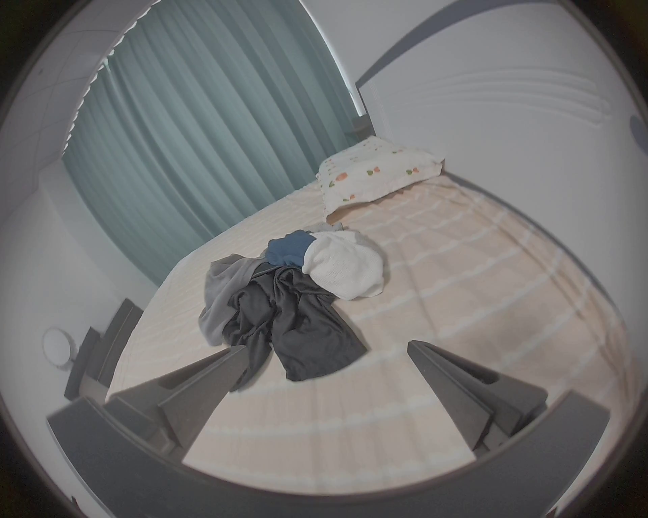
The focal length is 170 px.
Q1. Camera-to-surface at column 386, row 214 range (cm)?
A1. The surface at column 386, row 214 lies at roughly 47.0 centimeters from the camera.

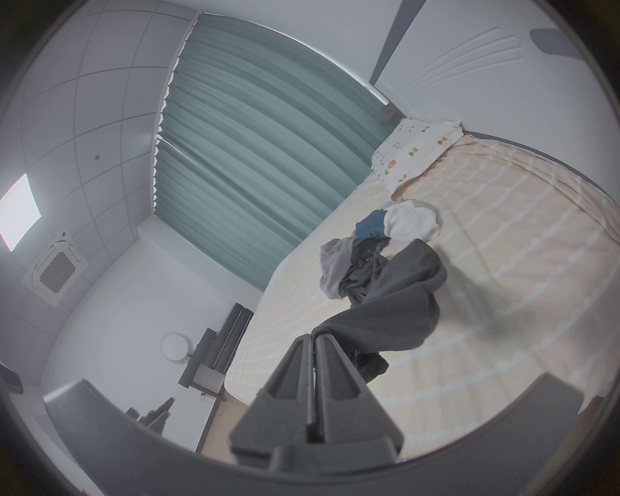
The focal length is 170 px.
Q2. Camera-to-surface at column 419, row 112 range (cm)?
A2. The surface at column 419, row 112 lies at roughly 61.5 centimeters from the camera.

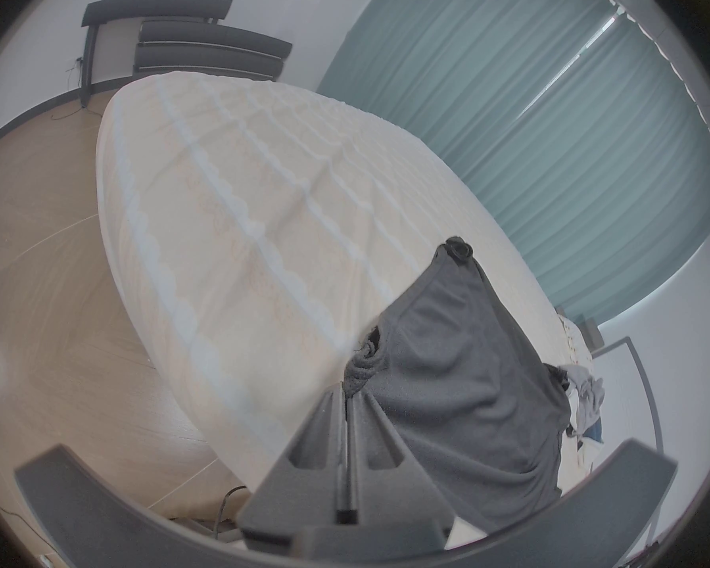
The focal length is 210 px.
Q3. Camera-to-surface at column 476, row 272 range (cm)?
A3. The surface at column 476, row 272 lies at roughly 32.2 centimeters from the camera.

